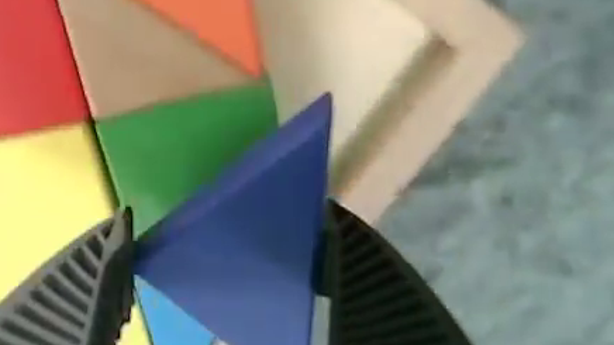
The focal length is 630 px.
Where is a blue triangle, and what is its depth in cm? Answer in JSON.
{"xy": [231, 255], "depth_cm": 11.8}
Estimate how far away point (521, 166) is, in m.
0.142
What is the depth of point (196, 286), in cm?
12.2
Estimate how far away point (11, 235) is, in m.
0.139
